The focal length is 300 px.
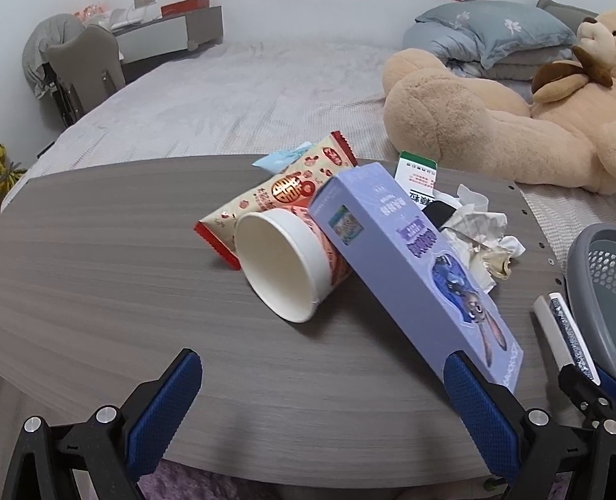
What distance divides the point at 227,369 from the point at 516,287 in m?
0.232

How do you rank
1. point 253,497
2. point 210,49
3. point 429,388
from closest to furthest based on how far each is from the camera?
point 429,388
point 253,497
point 210,49

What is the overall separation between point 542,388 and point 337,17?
5.863 ft

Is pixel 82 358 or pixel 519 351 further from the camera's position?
pixel 82 358

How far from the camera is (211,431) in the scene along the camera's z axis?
14.5cm

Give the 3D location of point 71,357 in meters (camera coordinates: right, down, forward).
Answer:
(-0.184, 0.078, 0.168)

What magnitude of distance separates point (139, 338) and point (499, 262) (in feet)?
0.857

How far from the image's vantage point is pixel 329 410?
15.5 centimetres

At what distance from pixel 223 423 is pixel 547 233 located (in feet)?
1.840

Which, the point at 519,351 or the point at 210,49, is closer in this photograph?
the point at 519,351

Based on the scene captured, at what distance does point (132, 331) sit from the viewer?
0.187 metres

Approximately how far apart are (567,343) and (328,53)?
4.636 ft

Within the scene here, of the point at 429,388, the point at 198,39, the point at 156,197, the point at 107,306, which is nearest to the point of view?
the point at 429,388

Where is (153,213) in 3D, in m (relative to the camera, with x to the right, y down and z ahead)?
(-0.154, -0.038, 0.274)

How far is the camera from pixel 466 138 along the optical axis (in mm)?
374

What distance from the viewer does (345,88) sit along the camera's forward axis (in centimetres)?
79.9

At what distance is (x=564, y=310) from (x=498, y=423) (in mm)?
168

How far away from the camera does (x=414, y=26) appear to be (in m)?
1.086

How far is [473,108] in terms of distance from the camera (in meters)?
0.356

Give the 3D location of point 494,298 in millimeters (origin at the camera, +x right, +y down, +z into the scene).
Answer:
(146, 36, 202)

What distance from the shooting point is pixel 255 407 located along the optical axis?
0.156 meters

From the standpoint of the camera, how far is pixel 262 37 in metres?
1.420

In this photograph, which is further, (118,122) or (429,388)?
(118,122)
